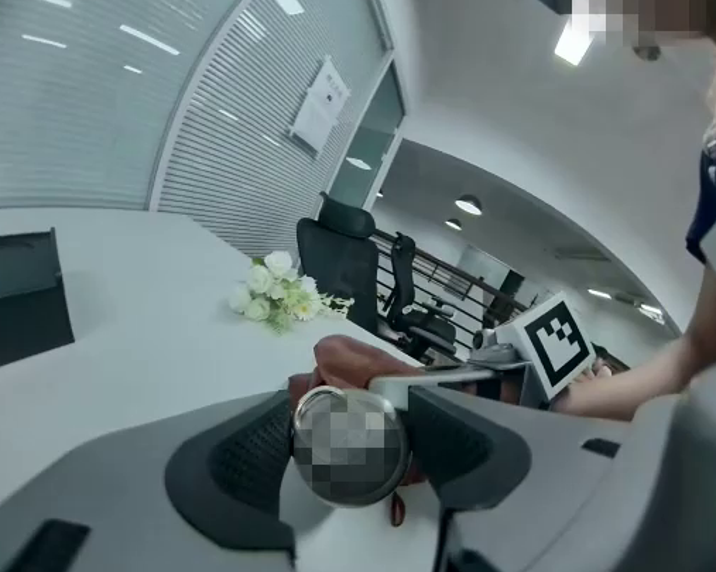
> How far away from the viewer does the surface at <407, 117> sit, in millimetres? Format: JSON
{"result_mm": 2050}
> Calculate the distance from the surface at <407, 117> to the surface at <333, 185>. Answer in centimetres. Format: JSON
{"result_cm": 144.5}
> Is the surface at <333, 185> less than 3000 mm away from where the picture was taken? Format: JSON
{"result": true}
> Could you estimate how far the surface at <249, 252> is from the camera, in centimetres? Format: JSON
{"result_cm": 111.0}
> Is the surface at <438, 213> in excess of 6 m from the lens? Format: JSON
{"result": false}
